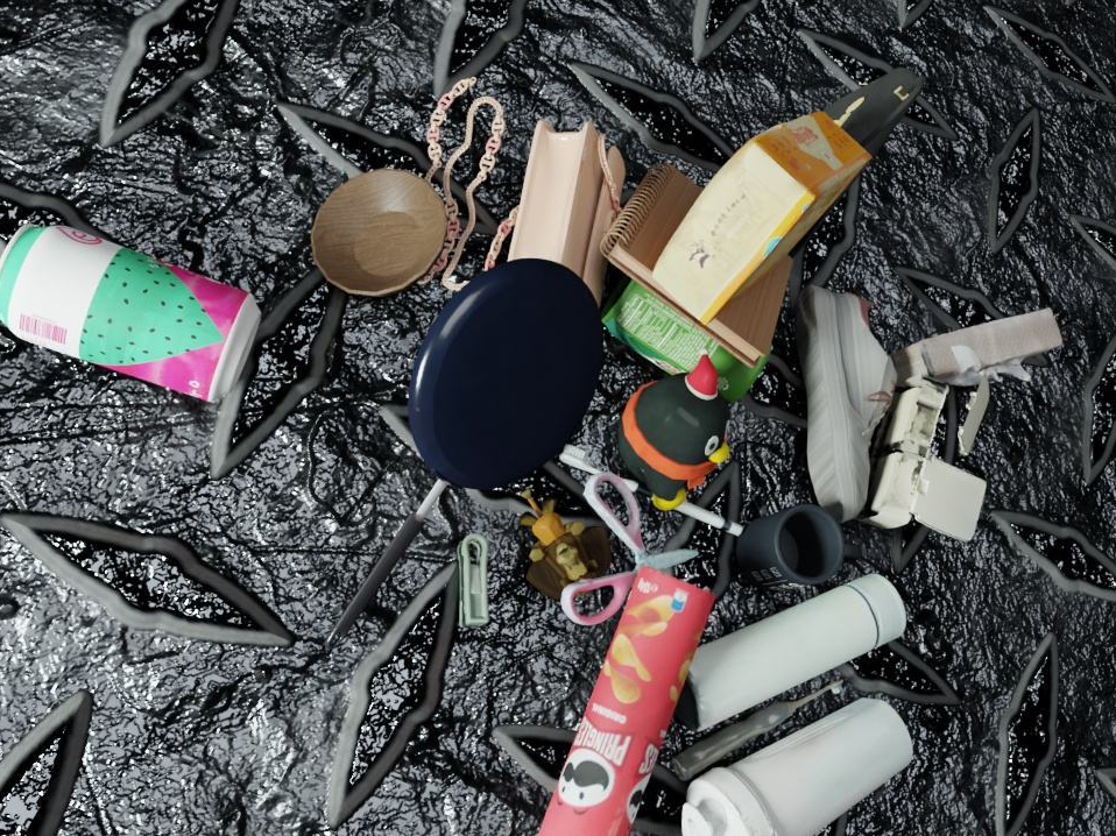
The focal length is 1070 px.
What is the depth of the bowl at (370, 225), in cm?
90.0
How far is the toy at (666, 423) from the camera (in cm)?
93.8
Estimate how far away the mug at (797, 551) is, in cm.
98.3
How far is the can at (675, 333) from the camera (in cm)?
98.2
